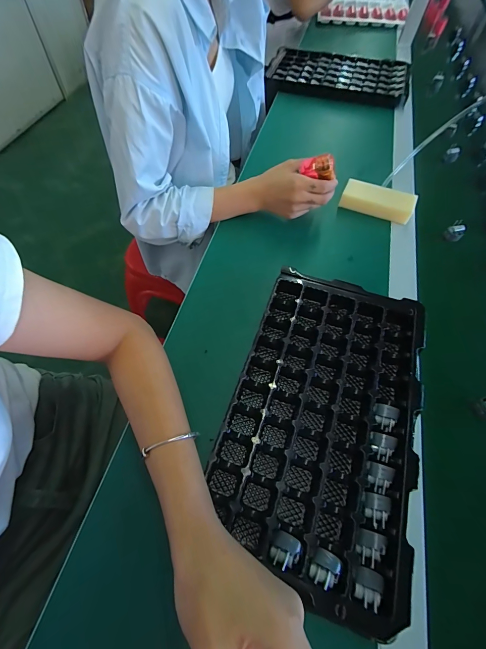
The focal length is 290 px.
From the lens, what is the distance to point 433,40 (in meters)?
1.043

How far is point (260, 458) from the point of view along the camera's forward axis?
32.8 cm

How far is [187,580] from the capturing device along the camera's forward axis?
189mm

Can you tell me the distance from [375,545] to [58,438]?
40.6cm

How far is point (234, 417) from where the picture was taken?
0.351m

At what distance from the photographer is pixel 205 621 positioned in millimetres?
172

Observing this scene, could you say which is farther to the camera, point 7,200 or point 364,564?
point 7,200

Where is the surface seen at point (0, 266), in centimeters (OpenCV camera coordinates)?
(-17.0, -4.0, 19.6)

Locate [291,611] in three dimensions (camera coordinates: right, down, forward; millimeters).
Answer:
(30, 179, 178)

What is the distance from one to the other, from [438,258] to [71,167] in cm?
191.8

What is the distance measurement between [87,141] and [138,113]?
1883 millimetres

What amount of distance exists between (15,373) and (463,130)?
1078 millimetres

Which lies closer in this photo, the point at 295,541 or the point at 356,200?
the point at 295,541

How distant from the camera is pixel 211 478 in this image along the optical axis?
314mm

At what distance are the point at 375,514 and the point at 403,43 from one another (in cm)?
132.1

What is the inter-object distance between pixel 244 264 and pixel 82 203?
4.697 feet

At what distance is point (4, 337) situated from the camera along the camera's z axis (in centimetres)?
21.2

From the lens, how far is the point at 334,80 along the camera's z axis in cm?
79.5

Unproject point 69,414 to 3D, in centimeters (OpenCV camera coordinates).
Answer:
(-26.5, 13.8, 42.4)

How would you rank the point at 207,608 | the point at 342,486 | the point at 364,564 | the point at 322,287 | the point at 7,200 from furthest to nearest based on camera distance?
the point at 7,200
the point at 322,287
the point at 342,486
the point at 364,564
the point at 207,608

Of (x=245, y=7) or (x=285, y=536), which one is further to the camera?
(x=245, y=7)

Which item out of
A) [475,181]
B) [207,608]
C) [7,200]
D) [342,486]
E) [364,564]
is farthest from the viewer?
[7,200]

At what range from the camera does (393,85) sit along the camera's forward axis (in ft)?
2.549
